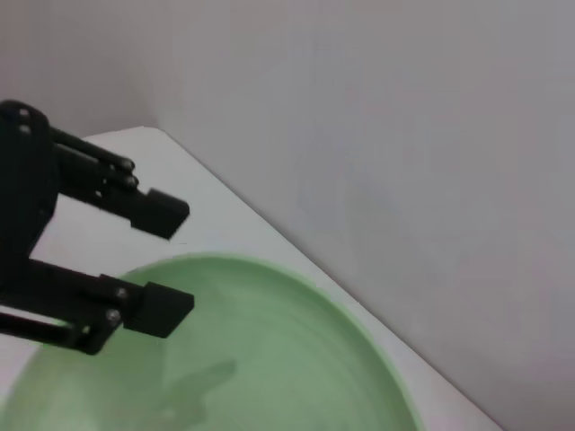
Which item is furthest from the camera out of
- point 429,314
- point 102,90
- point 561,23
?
point 102,90

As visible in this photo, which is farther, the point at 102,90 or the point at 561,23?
the point at 102,90

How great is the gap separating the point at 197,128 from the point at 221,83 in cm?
9.1

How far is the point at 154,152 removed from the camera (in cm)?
69.7

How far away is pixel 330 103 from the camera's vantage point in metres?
0.484

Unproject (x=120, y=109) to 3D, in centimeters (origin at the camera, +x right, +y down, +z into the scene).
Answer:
(-25.6, -16.0, 81.3)

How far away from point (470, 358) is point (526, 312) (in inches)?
3.09

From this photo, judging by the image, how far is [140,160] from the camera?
0.677 m

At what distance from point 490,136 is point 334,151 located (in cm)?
15.6

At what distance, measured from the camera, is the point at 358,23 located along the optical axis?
1.416ft

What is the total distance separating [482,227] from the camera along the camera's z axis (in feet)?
1.338

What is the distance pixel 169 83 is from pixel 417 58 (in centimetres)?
37.8

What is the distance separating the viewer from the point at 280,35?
50.3 cm

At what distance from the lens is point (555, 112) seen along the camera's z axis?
0.341 meters

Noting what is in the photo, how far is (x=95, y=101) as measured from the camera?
87.3 centimetres

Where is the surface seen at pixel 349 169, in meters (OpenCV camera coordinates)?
(0.051, -0.043, 0.493)

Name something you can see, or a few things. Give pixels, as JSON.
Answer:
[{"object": "plate", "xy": [252, 360]}]

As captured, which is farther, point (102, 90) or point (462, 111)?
point (102, 90)
